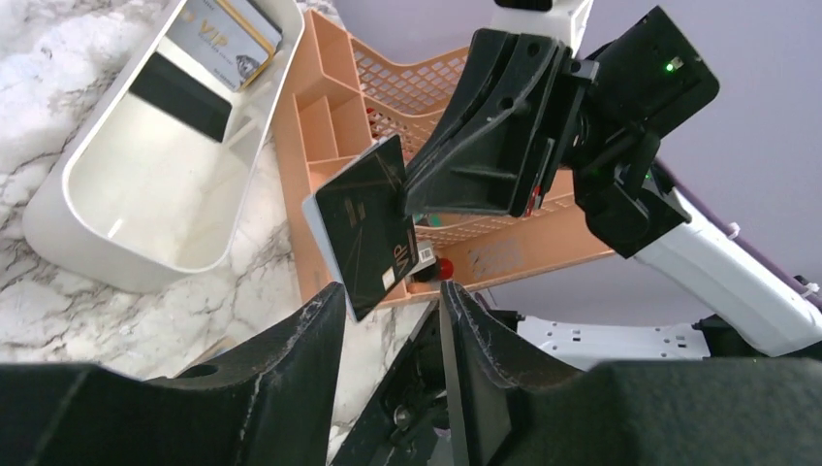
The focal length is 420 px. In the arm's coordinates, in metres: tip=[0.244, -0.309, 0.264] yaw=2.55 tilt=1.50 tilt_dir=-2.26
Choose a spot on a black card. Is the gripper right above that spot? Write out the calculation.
Black card: pixel (366, 225)
Spot straight below the gripper: (95, 392)
Error right in the image ≈ 0.013 m
Error up in the image ≈ 0.047 m
Image right, in the arm's axes = (cos(yaw), sin(yaw)) = (cos(2.55), sin(2.55)) = (-0.830, 0.558)
Image up, in the arm's axes = (-sin(yaw), cos(yaw)) = (-0.558, -0.830)
Move = error right * image right + error up * image up = 0.013 * (-0.830, 0.558) + 0.047 * (-0.558, -0.830) = (-0.037, -0.032) m
Goal = tip + move = (0.244, -0.309) + (-0.037, -0.032) = (0.207, -0.341) m
Length of the move = sqrt((-0.037)^2 + (-0.032)^2) = 0.049 m
Lined up (within 0.02 m)? 0.049 >= 0.02, so no
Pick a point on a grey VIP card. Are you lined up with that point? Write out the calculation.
Grey VIP card: pixel (212, 33)
Spot straight below the gripper: (95, 392)
Error right in the image ≈ -0.034 m, after correcting for the viewing angle (in raw pixels, the point is right of the landing spot)
Error up in the image ≈ 0.322 m
Image right, in the arm's axes = (cos(yaw), sin(yaw)) = (cos(2.55), sin(2.55)) = (-0.830, 0.558)
Image up, in the arm's axes = (-sin(yaw), cos(yaw)) = (-0.558, -0.830)
Move = error right * image right + error up * image up = -0.034 * (-0.830, 0.558) + 0.322 * (-0.558, -0.830) = (-0.151, -0.286) m
Goal = tip + move = (0.244, -0.309) + (-0.151, -0.286) = (0.093, -0.595) m
Length of the move = sqrt((-0.151)^2 + (-0.286)^2) = 0.323 m
Lined up (within 0.02 m)? 0.323 >= 0.02, so no
